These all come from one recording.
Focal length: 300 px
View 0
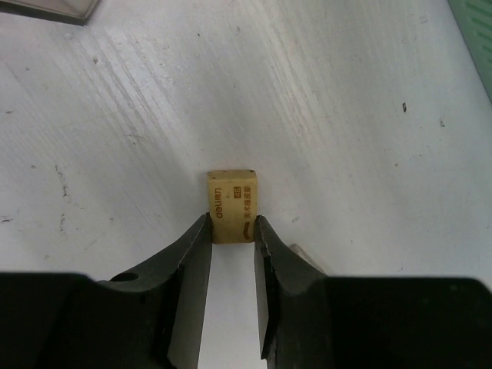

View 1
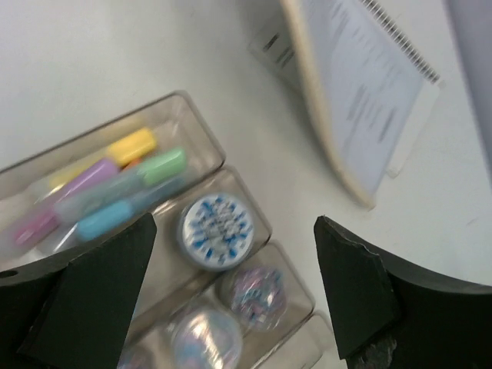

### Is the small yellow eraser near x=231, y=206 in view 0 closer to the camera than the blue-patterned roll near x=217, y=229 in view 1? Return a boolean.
true

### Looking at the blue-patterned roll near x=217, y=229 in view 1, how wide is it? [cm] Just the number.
6.2

